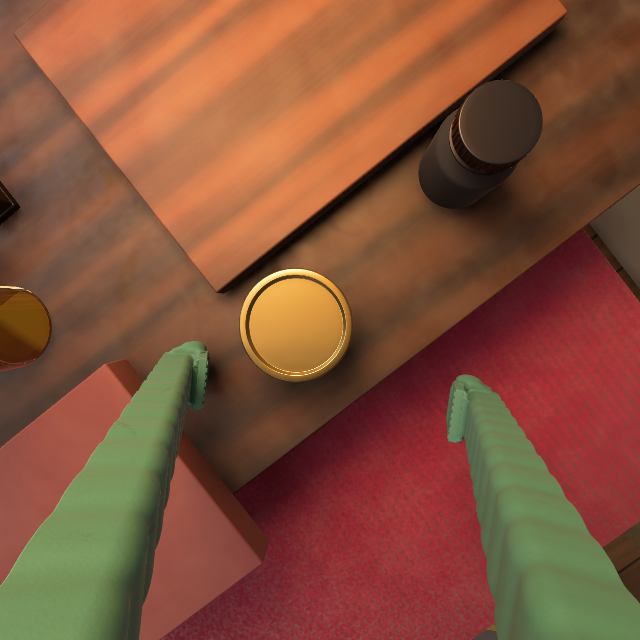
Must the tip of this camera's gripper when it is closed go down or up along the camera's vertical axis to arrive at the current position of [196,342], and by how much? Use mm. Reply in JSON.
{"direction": "up", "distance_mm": 36}

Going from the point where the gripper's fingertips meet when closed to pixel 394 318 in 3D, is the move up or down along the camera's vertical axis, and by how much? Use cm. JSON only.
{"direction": "up", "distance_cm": 5.5}

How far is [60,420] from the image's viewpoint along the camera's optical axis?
11.33 inches

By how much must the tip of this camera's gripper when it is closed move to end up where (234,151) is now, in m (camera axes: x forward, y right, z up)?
(-0.013, -0.073, 0.185)

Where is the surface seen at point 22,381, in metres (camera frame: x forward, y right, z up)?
(0.319, -0.259, -0.053)

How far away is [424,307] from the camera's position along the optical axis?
0.304m

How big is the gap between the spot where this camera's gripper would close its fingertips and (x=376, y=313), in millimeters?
72

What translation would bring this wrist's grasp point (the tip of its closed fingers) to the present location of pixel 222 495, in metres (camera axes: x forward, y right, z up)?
(0.002, -0.086, -0.090)

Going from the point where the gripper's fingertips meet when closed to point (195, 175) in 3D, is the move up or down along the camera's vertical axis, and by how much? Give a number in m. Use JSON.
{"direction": "up", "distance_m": 0.167}

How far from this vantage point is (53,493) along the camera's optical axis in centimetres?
29.0

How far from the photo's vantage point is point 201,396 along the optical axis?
25.9 cm

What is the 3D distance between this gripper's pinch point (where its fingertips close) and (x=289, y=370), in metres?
0.051

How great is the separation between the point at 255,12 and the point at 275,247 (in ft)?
0.586

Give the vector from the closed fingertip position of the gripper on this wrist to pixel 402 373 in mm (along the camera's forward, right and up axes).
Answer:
(139, 92, -10)

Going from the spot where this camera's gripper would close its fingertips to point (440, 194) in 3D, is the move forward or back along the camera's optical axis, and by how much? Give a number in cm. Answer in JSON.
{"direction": "back", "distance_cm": 2.2}

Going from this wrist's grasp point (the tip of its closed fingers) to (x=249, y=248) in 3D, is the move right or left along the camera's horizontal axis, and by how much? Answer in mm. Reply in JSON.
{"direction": "left", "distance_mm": 62}

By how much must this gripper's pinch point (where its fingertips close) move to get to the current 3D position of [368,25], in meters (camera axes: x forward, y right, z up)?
(-0.021, 0.030, 0.277)

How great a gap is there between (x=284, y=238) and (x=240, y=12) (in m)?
0.175

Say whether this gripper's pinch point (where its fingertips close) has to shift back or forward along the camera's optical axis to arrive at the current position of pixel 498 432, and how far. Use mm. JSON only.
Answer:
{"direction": "back", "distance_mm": 119}

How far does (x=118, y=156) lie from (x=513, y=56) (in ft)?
1.025
